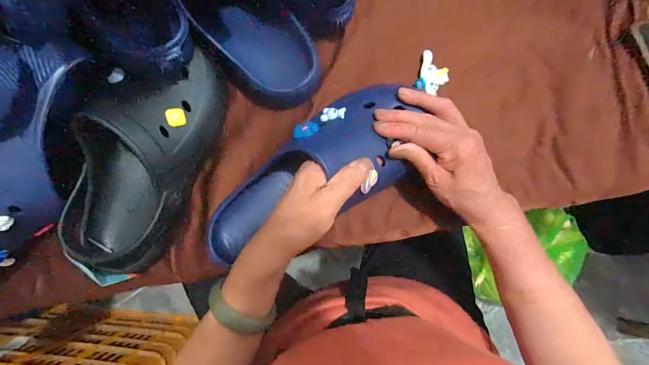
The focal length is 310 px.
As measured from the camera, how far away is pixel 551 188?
1.117 ft

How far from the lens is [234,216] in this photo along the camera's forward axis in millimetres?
336

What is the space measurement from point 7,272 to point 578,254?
142.1cm

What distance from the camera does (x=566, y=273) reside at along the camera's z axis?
30.01 inches

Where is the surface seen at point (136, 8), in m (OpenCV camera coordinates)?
(-0.185, -0.171, 0.304)

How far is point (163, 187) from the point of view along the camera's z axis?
319 mm

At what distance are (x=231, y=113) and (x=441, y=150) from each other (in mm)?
250

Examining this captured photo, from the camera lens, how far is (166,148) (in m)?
0.32

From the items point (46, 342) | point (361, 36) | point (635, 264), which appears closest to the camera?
point (361, 36)

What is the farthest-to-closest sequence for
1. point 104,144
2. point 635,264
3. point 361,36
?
point 635,264, point 361,36, point 104,144

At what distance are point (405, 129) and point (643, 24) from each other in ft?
1.04

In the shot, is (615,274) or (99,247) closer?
(99,247)

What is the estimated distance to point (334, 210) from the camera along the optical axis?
259mm

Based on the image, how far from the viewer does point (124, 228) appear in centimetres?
35.0

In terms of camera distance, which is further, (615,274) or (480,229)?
(615,274)

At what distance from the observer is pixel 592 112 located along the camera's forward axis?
34.1 centimetres

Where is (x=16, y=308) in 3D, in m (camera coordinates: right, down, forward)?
(-0.795, 0.326, 0.798)

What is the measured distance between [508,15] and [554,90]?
0.348ft

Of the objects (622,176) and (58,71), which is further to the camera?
(622,176)

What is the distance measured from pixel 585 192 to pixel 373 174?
9.72 inches

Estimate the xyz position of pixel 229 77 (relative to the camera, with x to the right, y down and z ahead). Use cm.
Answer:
(-11.5, -12.6, 37.3)

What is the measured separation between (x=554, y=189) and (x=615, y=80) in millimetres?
143

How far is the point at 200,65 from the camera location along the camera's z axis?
341mm
